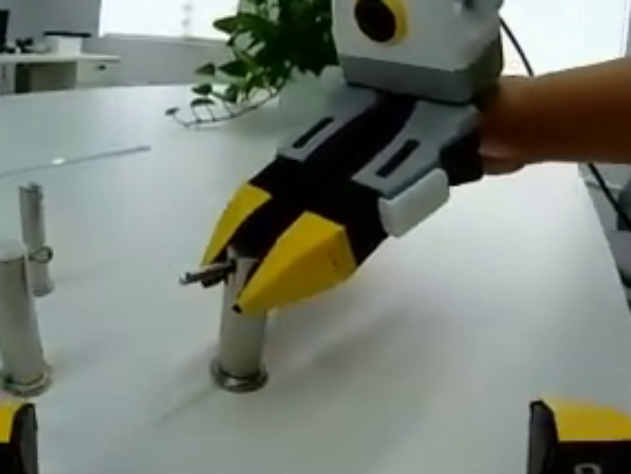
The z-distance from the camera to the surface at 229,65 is 31 inches.
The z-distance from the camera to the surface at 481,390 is 9 inches.
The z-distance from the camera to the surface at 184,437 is 7 inches.
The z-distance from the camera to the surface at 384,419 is 8 inches.
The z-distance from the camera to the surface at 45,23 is 164 inches.
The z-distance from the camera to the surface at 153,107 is 36 inches.
